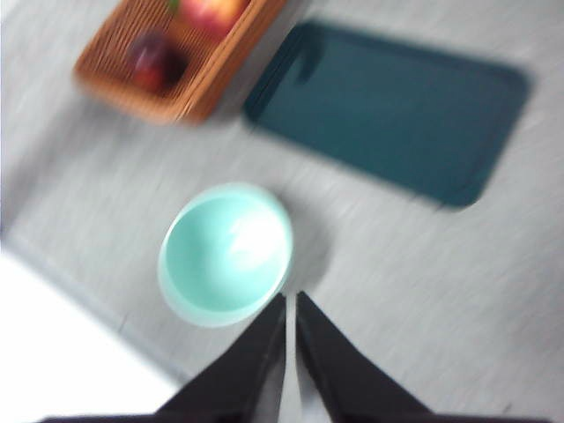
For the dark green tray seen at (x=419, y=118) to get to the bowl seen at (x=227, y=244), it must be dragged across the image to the left.
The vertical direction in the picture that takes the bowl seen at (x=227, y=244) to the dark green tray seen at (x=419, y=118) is up.
